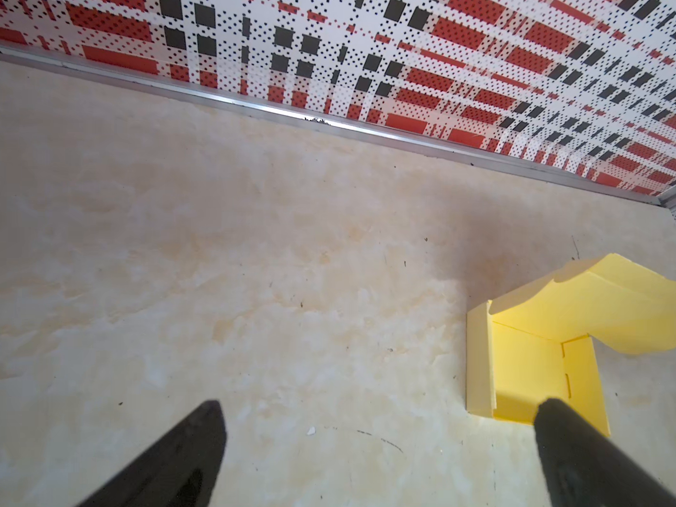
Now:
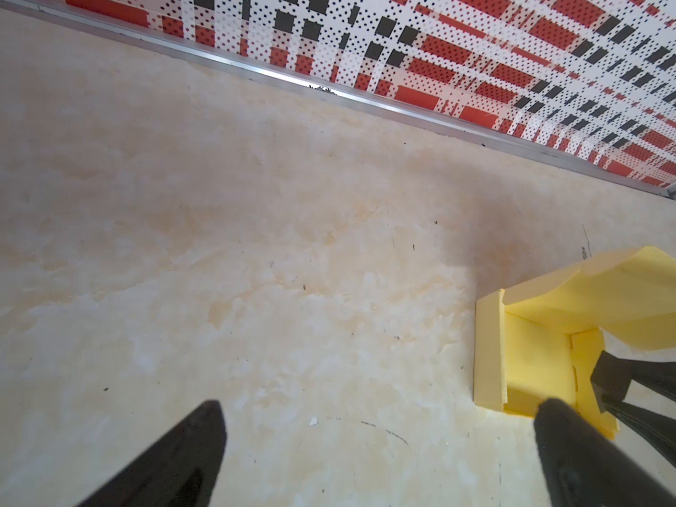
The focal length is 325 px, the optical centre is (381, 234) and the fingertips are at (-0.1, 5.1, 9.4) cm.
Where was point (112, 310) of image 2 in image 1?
[126, 331]
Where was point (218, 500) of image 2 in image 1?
[222, 505]
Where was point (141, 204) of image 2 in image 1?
[152, 234]
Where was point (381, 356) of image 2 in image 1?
[375, 367]
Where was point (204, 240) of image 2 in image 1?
[209, 265]
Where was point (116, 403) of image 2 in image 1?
[130, 416]
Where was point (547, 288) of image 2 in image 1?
[527, 297]
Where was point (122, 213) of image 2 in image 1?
[135, 242]
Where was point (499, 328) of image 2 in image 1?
[488, 337]
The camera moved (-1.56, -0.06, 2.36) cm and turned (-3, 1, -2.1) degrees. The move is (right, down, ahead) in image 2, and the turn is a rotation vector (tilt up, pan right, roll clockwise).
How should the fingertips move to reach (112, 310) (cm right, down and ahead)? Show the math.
Match in image 1: (126, 331)
Lens distortion: small
Without the rotation = (126, 331) rotated by (3, -1, 2.1) degrees = (117, 305)
Disparity in x = 117 − 112 = 5 px, too small to triangulate
Estimated depth ≈ 23.2 cm
Right of the camera ≈ -19.3 cm
Down from the camera ≈ 5.1 cm
Offset = (right, down, depth) − fingertips = (-19.3, 5.1, 23.2) − (-0.1, 5.1, 9.4) = (-19.2, 0.0, 13.8) cm
Would closing now pinch that exact spot? no
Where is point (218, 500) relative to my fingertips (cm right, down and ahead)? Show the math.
Match in image 1: (222, 505)
Lens distortion: small
Without the rotation = (222, 505) rotated by (3, -1, 2.1) degrees = (212, 474)
Disparity in y = 474 − 500 = -26 px
Pixels from centre = 474 − 234 = 240 px
Depth = (focal length × move down − pixels from centre × move ahead) ÷ disparity = (325 × (-0.06) − 240 × 2.36) ÷ (-26) = (-19.5 − 566.4) ÷ (-26) = -585.9 ÷ (-26) = 22.5 cm
Right of the camera ≈ -11.3 cm
Down from the camera ≈ 17.3 cm
Offset = (right, down, depth) − fingertips = (-11.3, 17.3, 22.5) − (-0.1, 5.1, 9.4) = (-11.2, 12.2, 13.1) cm
Would closing now pinch that exact spot? no
